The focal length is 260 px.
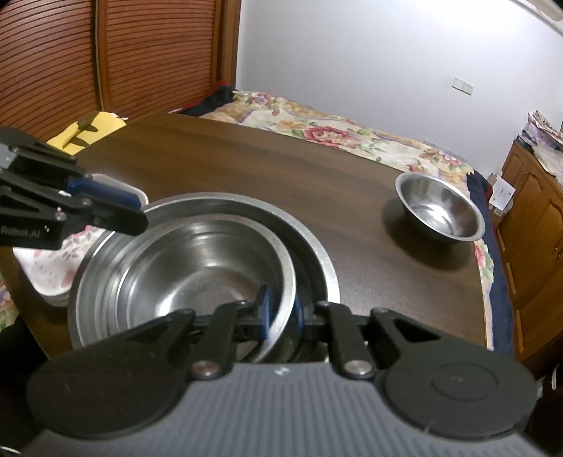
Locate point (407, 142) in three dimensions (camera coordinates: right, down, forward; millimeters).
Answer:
(652, -477, 1216)

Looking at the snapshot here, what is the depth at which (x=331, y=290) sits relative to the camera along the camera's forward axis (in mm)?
134

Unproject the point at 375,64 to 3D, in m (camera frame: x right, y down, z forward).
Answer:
(0.689, -1.267, 1.583)

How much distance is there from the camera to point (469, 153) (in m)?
1.642

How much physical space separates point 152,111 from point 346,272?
3.743 feet

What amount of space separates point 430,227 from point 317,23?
6.821 feet

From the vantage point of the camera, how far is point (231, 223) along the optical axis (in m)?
0.165

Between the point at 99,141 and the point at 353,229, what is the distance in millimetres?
501

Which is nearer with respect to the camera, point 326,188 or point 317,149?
point 326,188

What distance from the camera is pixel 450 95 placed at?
4.789 ft

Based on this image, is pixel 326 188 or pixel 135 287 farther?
pixel 326 188

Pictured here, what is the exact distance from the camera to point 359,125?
51.45 inches

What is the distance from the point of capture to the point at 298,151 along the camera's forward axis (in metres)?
0.401

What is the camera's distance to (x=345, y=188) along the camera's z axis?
336 mm

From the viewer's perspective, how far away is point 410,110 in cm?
169.4

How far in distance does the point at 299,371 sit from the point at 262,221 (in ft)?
0.404

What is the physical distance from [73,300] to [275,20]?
2.348 meters

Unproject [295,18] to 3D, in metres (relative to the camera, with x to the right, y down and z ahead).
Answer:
(0.089, -1.715, 1.561)

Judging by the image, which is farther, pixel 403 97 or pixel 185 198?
pixel 403 97

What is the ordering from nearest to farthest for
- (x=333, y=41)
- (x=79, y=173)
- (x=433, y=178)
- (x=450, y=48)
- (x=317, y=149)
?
(x=79, y=173) → (x=433, y=178) → (x=317, y=149) → (x=450, y=48) → (x=333, y=41)

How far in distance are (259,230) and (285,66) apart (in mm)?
2219

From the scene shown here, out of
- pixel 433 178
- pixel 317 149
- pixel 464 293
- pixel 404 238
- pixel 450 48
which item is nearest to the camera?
pixel 464 293

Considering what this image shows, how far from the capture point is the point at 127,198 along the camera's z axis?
0.154 m
